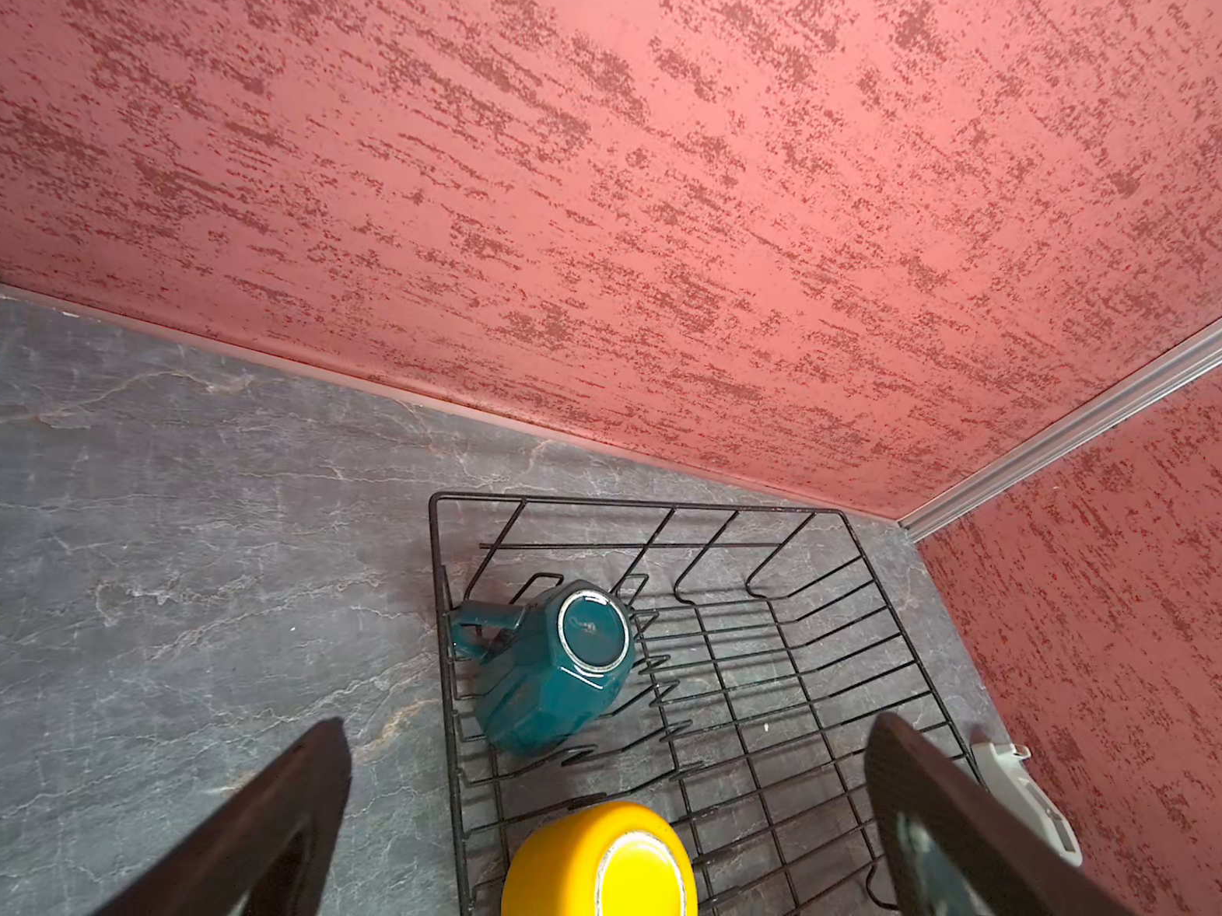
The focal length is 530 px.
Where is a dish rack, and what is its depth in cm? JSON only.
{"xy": [770, 638], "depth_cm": 58.5}
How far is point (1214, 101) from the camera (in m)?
0.416
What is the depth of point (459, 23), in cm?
31.9
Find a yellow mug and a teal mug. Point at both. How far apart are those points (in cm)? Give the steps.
Yellow mug: pixel (604, 862), depth ≈ 25.9 cm
Teal mug: pixel (558, 655), depth ≈ 29.6 cm
Offset in the image plane ≈ 8.7 cm
Depth offset = 29.6 − 25.9 = 3.7 cm
Distance = √(offset in the image plane² + depth offset²) = √(8.7² + 3.7²) = 9.5 cm
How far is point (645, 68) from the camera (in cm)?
34.8
